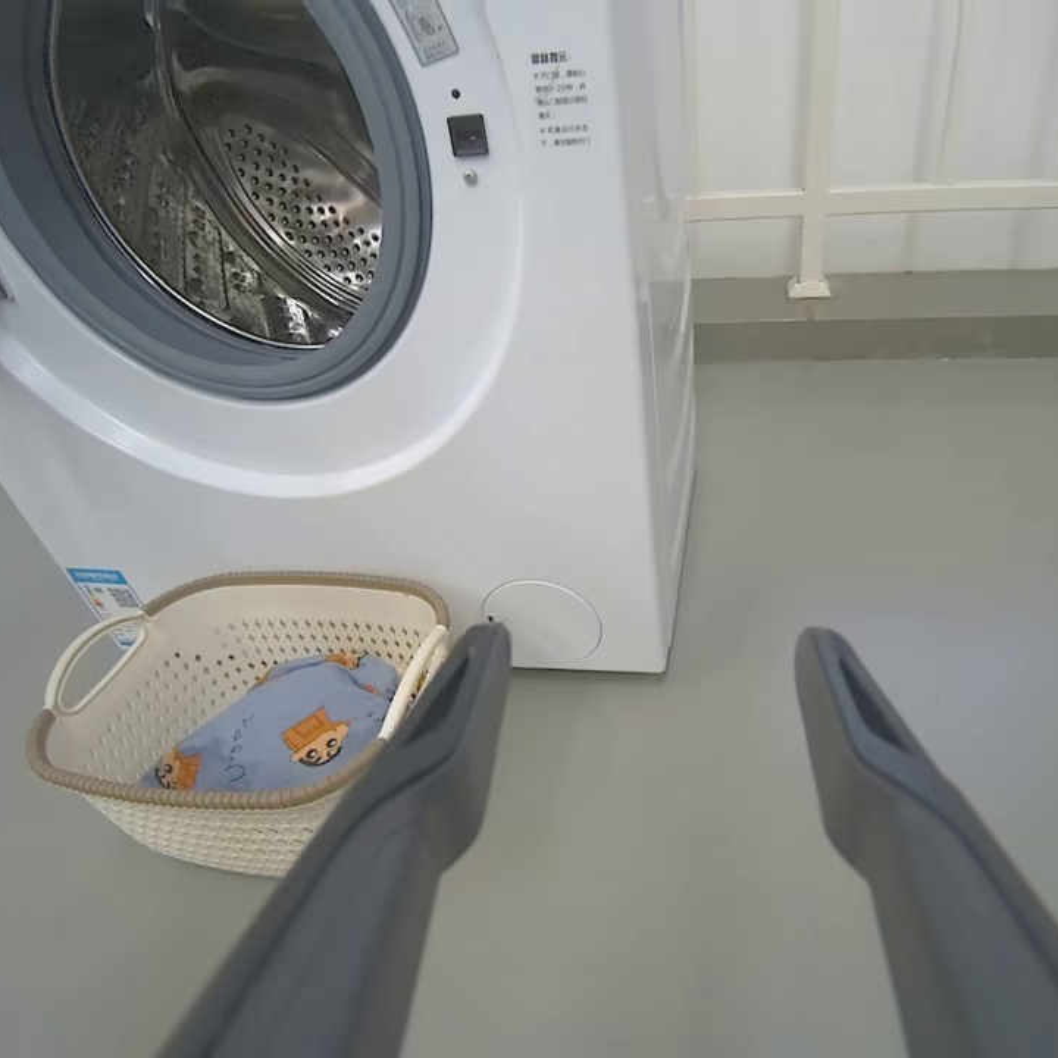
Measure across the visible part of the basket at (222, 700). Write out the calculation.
True span ≈ 22.5 cm
Edge pixels: (130, 835), (309, 575)
Span in the image = √((309 - 130)² + (835 - 575)²) = 316 px
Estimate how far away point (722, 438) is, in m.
1.025
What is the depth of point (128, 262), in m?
0.544
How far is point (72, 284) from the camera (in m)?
0.505
